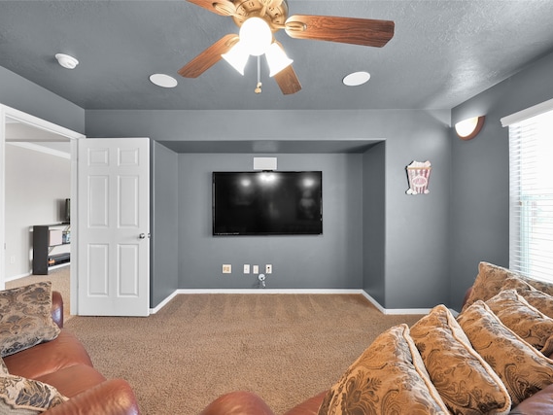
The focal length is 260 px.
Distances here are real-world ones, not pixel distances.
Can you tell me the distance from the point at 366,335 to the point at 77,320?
10.2 feet

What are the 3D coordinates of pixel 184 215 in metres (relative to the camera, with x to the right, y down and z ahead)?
(-1.35, 0.11, 3.77)

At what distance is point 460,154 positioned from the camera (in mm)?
3031

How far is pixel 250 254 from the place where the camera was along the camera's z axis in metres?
3.79

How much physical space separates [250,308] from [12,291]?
225 cm

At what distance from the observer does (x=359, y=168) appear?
384 cm

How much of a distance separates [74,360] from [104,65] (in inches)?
86.1

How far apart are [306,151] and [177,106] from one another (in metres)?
1.75

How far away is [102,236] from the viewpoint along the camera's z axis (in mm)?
2961

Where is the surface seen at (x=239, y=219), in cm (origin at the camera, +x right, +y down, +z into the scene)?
(-54, 17, 373)

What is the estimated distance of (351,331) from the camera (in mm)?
2667

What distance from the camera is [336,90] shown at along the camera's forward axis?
267cm

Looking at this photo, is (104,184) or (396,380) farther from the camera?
(104,184)

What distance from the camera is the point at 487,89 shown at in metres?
2.66

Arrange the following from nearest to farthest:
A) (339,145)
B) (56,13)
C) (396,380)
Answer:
(396,380)
(56,13)
(339,145)

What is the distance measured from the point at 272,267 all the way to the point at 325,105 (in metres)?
2.28

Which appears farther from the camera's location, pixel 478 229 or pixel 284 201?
pixel 284 201

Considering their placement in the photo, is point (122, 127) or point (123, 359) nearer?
point (123, 359)

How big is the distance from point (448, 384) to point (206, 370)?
1.81m

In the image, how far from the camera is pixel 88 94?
106 inches

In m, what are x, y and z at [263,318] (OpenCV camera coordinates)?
(-0.15, 1.26, 2.95)

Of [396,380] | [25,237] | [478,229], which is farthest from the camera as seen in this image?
[25,237]

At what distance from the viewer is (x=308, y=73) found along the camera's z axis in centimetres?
232
